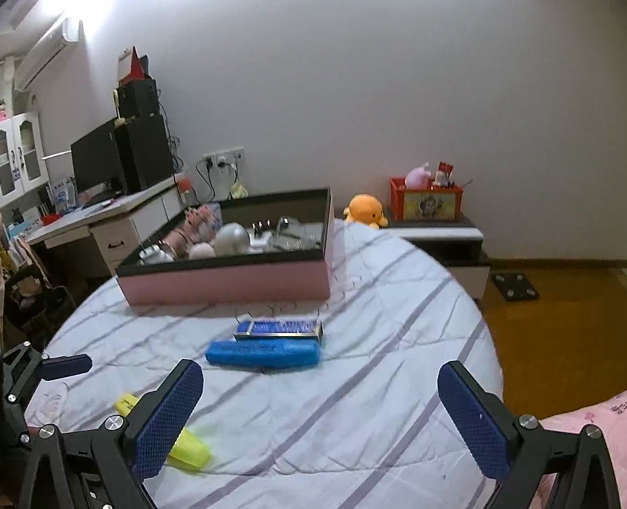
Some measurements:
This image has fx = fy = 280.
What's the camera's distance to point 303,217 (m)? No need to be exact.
about 0.48 m
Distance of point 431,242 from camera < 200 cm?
yes
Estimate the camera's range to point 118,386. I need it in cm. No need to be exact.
about 20 cm
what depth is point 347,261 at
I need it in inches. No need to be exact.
about 14 in
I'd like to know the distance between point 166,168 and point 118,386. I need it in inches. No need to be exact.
about 55 in
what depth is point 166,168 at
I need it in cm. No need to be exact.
about 131 cm
